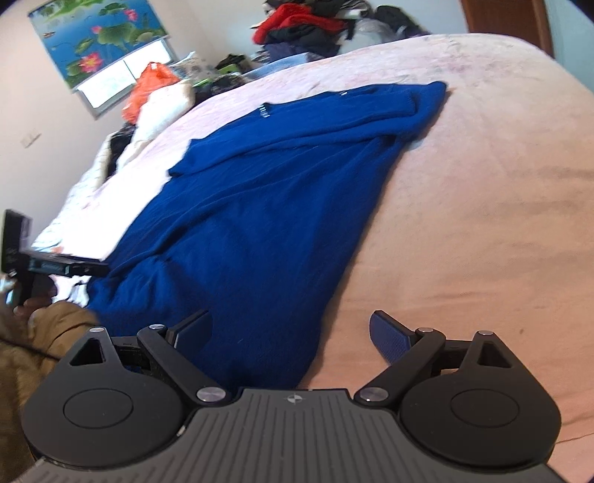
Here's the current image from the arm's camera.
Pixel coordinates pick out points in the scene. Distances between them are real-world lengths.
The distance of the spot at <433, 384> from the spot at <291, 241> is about 18 cm.
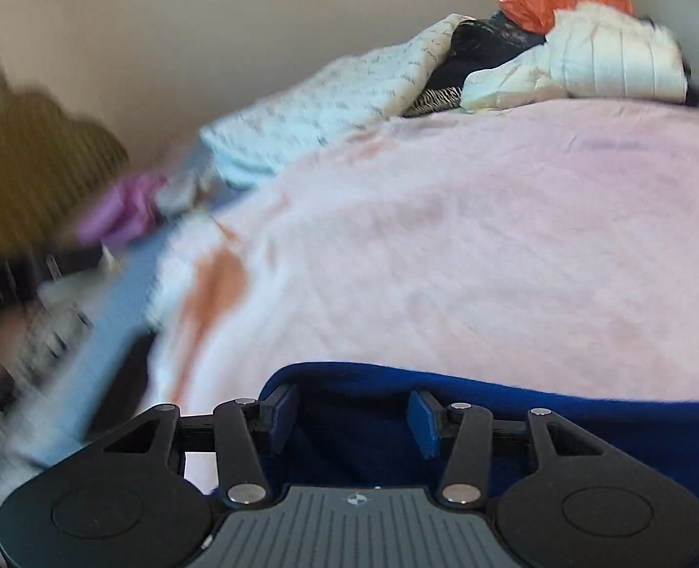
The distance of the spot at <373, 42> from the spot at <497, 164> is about 164 cm.
